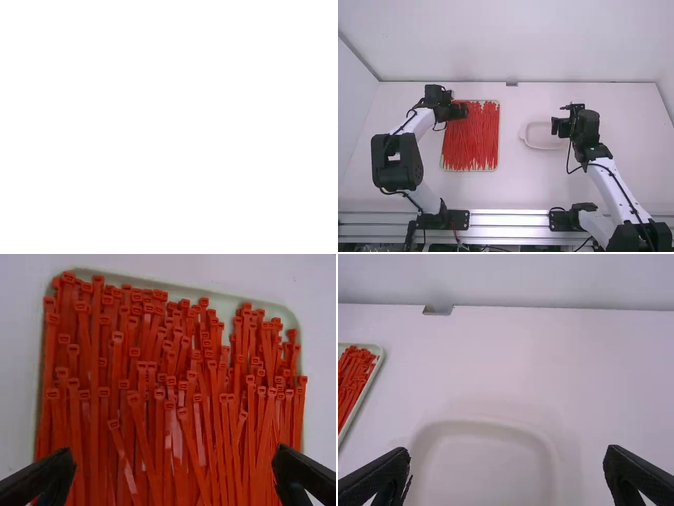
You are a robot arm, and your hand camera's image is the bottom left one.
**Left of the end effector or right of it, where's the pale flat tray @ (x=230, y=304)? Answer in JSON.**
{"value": "right"}

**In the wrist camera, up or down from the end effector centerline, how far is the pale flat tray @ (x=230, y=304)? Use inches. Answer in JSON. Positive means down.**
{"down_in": -2}

